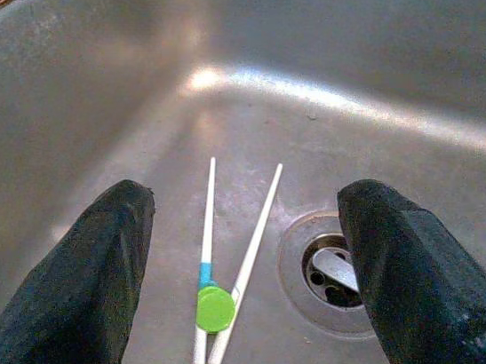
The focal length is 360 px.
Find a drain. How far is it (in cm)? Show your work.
Position in the image: (323, 301)
Endpoints: (300, 218), (336, 335)
Size in the image = sqrt((336 - 300)^2 + (335 - 218)^2) = 122 px
Physical size ≈ 7.8 cm
Distance = focal length * physical size / size in the image = 360 * 7.8 / 122 = 23.0 cm
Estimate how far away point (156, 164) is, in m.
0.281
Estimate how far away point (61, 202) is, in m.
0.237
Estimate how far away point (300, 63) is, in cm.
29.5
